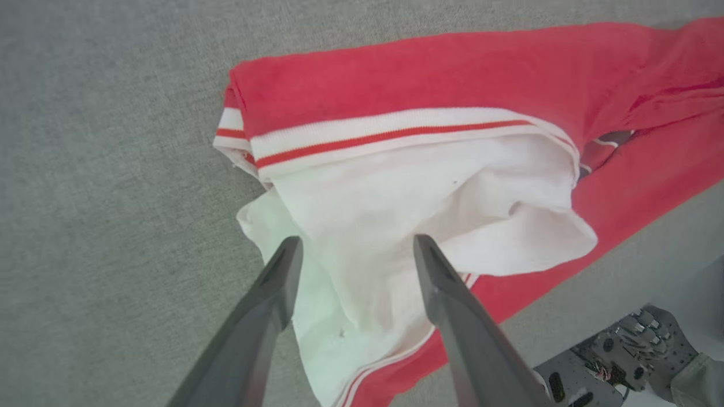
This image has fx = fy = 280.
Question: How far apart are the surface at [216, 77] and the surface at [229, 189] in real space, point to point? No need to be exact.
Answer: 0.06 m

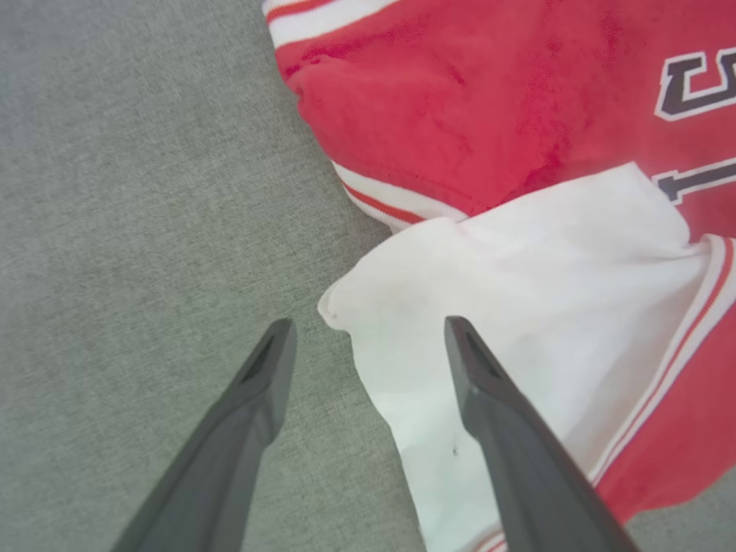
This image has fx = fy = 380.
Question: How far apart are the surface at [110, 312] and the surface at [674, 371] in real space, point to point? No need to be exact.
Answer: 0.22 m

